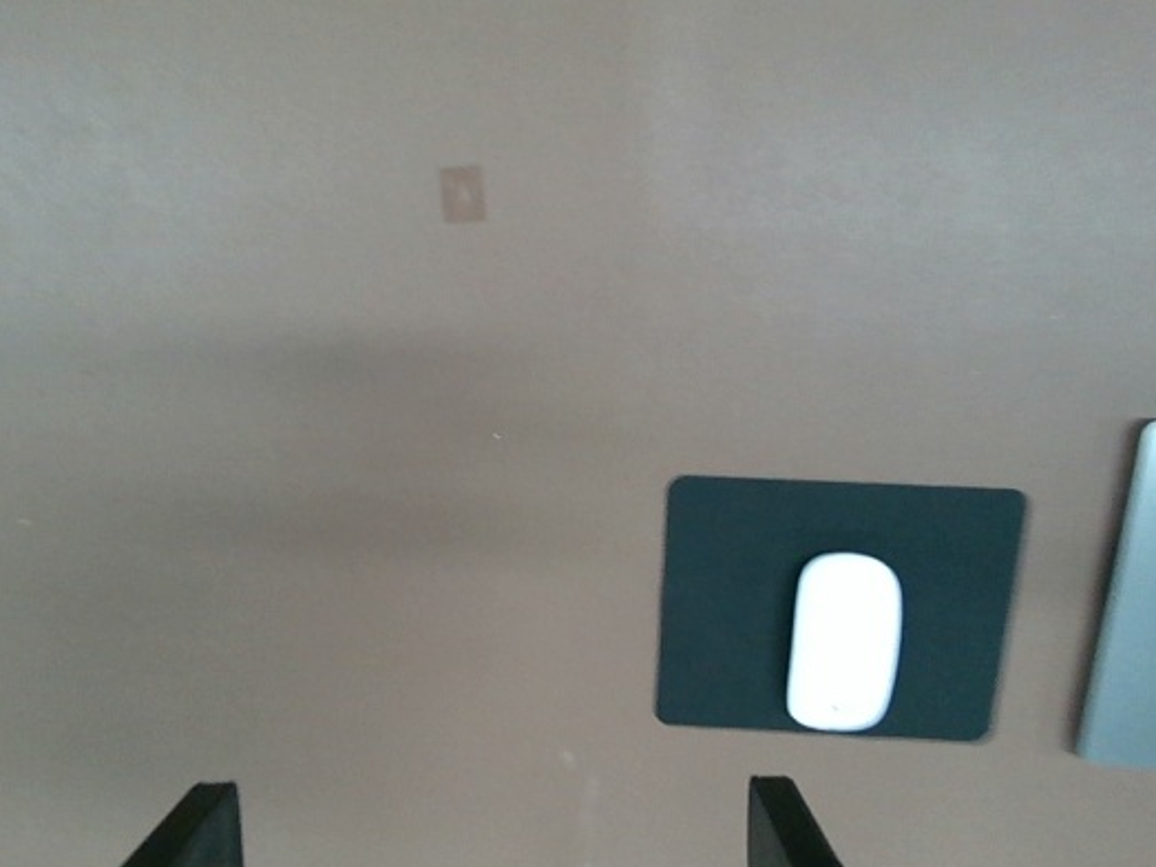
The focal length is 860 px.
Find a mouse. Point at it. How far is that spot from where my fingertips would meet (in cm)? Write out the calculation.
Where the fingertips would meet: pixel (499, 793), depth ≈ 16.4 cm
Mouse: pixel (847, 620), depth ≈ 49.7 cm
Ahead = object depth − fingertip depth = 49.7 − 16.4 = 33.3 cm
Right of the fingertips ≈ 18.2 cm
Down from the fingertips ≈ 2.5 cm
Total distance = √(ahead² + right² + down²) = √(33.3² + 18.2² + 2.5²) = 38.0 cm
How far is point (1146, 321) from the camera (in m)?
0.456
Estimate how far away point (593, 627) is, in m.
0.526
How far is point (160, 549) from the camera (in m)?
0.537
